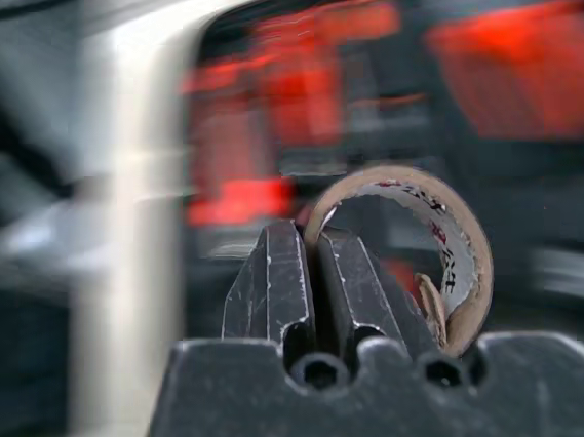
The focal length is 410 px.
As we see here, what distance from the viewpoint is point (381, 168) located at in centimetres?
9.6

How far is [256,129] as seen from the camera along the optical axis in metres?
0.207

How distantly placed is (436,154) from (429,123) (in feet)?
0.054

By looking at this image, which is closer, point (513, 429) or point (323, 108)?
point (513, 429)

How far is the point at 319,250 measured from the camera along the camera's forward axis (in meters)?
0.080

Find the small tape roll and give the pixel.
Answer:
(436, 257)

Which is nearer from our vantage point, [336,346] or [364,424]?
[364,424]

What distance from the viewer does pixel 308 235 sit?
0.278ft

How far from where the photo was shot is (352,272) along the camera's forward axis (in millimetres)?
70

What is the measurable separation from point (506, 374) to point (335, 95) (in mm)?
177

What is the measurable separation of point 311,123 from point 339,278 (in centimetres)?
14.4

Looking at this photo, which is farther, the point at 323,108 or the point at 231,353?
the point at 323,108

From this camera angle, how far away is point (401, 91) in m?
0.199

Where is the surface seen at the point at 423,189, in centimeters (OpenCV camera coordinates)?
(3.1, -0.7, 9.7)

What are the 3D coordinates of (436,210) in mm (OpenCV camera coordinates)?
(36, -2, 102)

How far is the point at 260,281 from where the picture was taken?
2.69 inches

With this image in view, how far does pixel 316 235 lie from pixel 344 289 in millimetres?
21

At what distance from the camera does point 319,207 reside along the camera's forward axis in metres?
0.089
